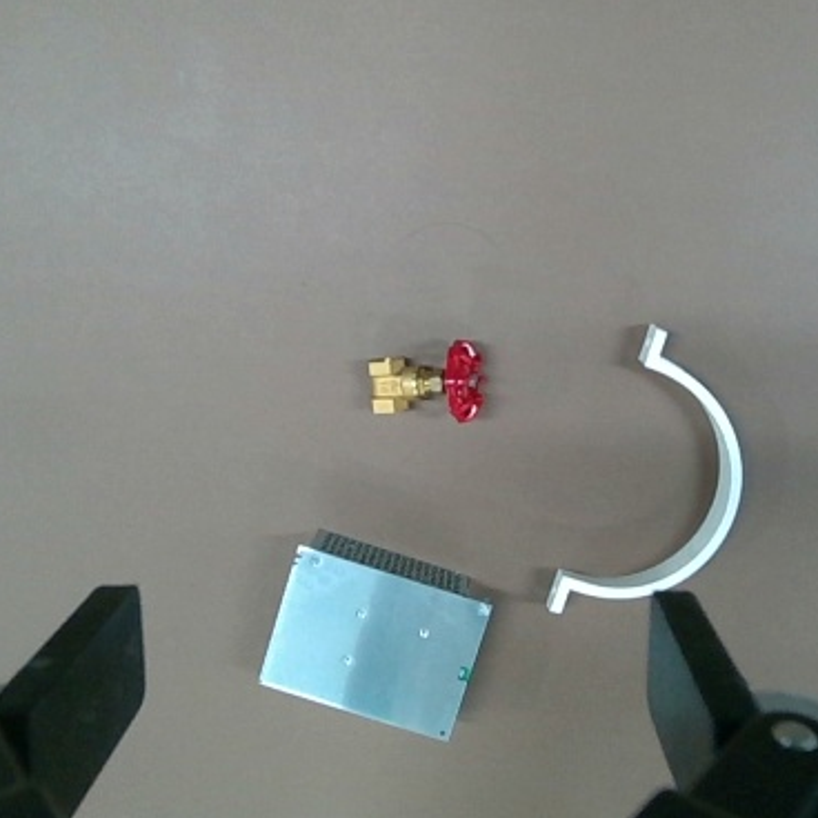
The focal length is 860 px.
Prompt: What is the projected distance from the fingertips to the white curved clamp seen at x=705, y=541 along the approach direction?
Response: 38.3 cm

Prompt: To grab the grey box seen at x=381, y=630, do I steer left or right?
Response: left

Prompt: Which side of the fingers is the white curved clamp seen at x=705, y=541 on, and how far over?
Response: right by 17.5 cm

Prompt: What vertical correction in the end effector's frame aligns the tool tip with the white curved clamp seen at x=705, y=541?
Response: down by 12.0 cm

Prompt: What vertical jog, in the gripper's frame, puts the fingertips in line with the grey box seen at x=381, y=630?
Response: down by 17.5 cm

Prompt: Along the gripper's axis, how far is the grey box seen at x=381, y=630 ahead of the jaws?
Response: 37.3 cm

